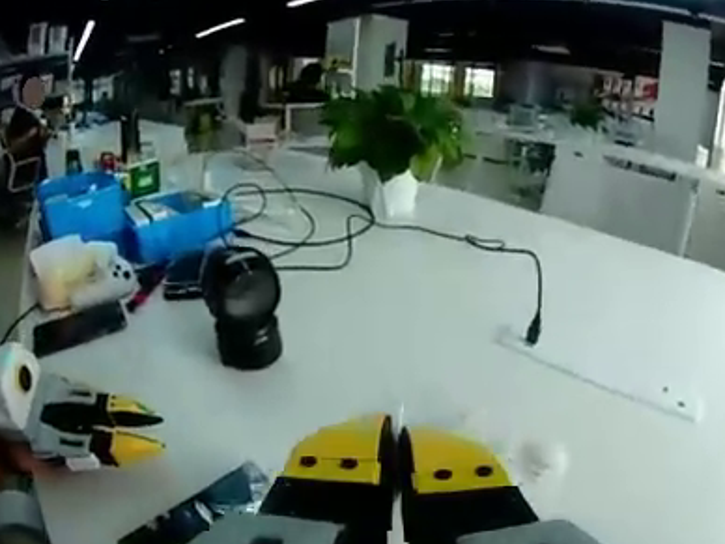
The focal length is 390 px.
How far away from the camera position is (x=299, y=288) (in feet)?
2.065

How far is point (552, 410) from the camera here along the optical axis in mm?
383

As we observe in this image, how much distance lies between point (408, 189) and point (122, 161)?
101.9cm

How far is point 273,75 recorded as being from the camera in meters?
5.046

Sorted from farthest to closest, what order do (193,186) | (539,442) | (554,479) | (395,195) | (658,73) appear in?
(658,73), (193,186), (395,195), (539,442), (554,479)

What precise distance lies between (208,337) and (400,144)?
0.563 meters

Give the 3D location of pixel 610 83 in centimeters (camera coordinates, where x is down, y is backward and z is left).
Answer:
(-228.8, -376.8, -301.5)

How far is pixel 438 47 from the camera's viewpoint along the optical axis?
4.575 metres

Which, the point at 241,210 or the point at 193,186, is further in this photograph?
the point at 193,186

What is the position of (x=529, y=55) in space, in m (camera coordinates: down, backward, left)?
(-2.708, -4.108, -2.057)

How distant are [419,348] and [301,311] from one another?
181mm

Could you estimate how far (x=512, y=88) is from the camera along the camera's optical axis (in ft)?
14.304

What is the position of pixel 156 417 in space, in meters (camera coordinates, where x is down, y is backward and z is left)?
(0.136, -0.311, 0.191)

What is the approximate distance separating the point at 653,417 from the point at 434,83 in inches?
204.59

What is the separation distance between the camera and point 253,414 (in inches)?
15.37

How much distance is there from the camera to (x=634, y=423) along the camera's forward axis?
34.2cm

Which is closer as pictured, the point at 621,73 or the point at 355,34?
the point at 621,73

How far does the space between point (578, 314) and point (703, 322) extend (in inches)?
9.96

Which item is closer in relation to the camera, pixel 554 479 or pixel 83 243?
pixel 554 479

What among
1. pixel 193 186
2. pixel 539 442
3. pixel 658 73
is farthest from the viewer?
pixel 658 73

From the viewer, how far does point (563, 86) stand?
13.365 ft

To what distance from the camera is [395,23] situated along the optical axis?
450.7 centimetres

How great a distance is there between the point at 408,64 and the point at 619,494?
542.0cm
